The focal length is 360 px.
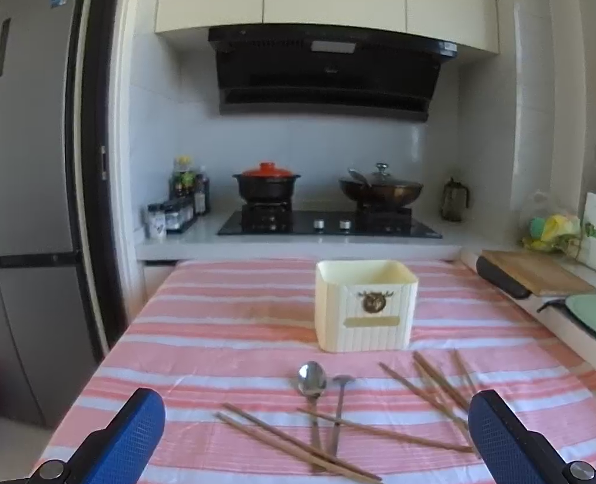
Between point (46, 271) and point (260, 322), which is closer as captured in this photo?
point (260, 322)

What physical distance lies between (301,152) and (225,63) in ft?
1.702

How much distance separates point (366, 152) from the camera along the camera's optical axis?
158.4cm

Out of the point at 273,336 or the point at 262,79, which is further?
the point at 262,79

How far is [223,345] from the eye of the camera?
0.603 m

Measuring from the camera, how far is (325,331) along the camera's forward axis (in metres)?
0.586

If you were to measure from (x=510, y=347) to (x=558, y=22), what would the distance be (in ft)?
4.115

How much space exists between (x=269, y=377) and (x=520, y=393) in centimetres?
39.7

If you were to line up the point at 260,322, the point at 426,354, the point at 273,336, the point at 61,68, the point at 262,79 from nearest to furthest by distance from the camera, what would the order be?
the point at 426,354, the point at 273,336, the point at 260,322, the point at 61,68, the point at 262,79

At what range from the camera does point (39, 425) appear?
116.2 cm

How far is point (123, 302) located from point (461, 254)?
3.527 feet

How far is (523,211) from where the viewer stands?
3.683ft

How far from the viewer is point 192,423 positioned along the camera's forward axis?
1.353ft

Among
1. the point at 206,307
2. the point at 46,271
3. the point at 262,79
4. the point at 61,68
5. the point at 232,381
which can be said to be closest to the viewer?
the point at 232,381

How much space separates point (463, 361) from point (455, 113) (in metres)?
1.369

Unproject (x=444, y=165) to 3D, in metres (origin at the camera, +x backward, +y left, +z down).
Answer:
(-1.597, -0.682, -0.375)

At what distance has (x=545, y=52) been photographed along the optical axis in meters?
1.000

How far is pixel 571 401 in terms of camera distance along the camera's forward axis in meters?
0.407

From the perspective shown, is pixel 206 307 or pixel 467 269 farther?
pixel 467 269

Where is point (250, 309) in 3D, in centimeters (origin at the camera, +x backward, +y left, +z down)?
(-74.9, 10.1, 14.0)

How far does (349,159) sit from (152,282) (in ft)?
3.230

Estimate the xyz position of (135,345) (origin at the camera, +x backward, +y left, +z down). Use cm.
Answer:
(-59.2, 29.7, 18.0)

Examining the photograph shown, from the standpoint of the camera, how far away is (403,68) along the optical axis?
4.285 ft
